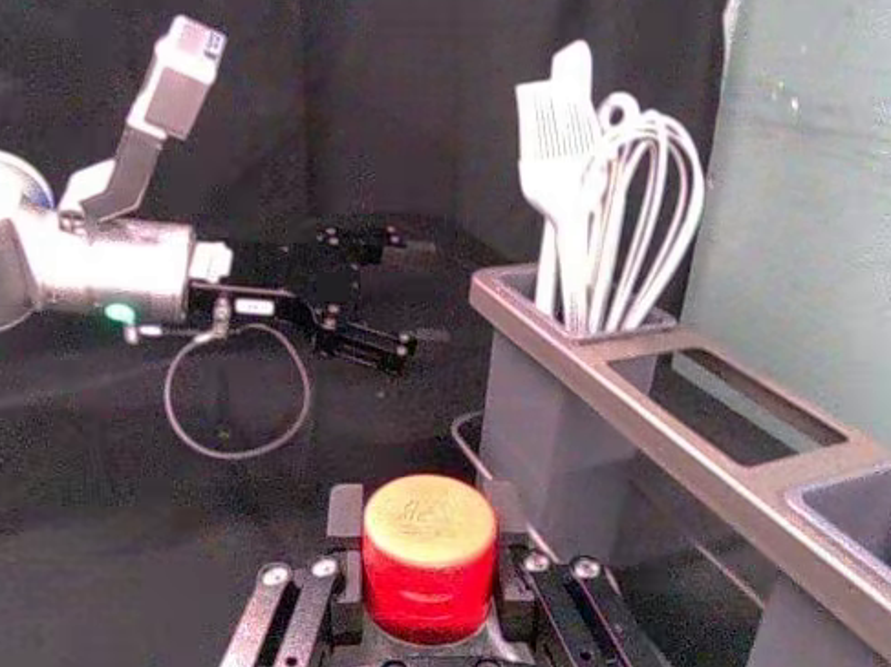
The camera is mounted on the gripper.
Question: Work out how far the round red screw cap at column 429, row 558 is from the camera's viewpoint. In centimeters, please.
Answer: around 12.1 cm

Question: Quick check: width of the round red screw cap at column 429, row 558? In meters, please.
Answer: around 0.024 m

